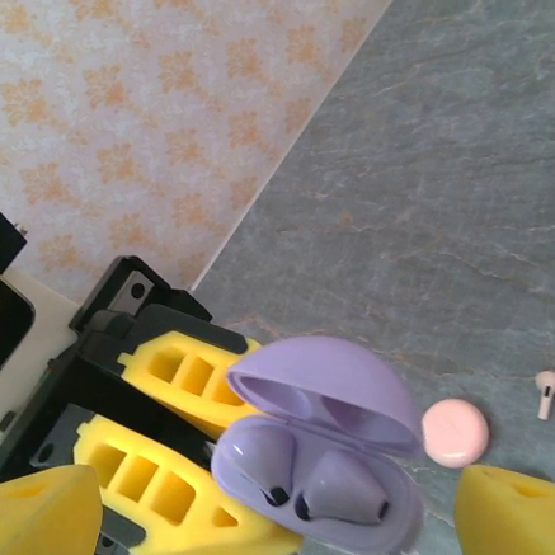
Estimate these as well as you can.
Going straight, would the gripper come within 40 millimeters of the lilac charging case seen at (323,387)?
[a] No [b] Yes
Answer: [b]
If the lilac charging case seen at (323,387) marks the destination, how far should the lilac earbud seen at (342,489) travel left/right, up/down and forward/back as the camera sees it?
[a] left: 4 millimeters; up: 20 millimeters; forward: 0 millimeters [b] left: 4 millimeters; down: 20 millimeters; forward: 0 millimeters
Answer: [a]
